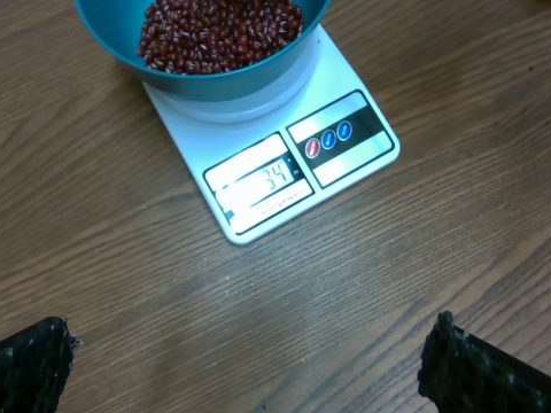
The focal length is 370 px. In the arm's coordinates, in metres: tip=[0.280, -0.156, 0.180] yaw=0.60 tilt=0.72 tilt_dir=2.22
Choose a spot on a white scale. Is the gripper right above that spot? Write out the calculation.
White scale: at (278, 147)
Going straight down, the gripper lands at: (259, 320)
Error right in the image ≈ 0.014 m
Error up in the image ≈ 0.127 m
Image right, in the arm's axes = (cos(yaw), sin(yaw)) = (cos(0.60), sin(0.60)) = (0.825, 0.565)
Image up, in the arm's axes = (-sin(yaw), cos(yaw)) = (-0.565, 0.825)
Move = error right * image right + error up * image up = 0.014 * (0.825, 0.565) + 0.127 * (-0.565, 0.825) = (-0.060, 0.113) m
Target = tip + move = (0.280, -0.156) + (-0.060, 0.113) = (0.220, -0.043) m
Length of the move = sqrt((-0.060)^2 + 0.113^2) = 0.128 m
Lined up (within 0.02 m)? 0.128 >= 0.02, so no
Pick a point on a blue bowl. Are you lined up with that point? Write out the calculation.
Blue bowl: at (111, 17)
Going straight down, the gripper lands at: (259, 320)
Error right in the image ≈ -0.102 m
Error up in the image ≈ 0.201 m
Image right, in the arm's axes = (cos(yaw), sin(yaw)) = (cos(0.60), sin(0.60)) = (0.825, 0.565)
Image up, in the arm's axes = (-sin(yaw), cos(yaw)) = (-0.565, 0.825)
Move = error right * image right + error up * image up = -0.102 * (0.825, 0.565) + 0.201 * (-0.565, 0.825) = (-0.198, 0.108) m
Target = tip + move = (0.280, -0.156) + (-0.198, 0.108) = (0.082, -0.048) m
Length of the move = sqrt((-0.198)^2 + 0.108^2) = 0.226 m
Lined up (within 0.02 m)? 0.226 >= 0.02, so no
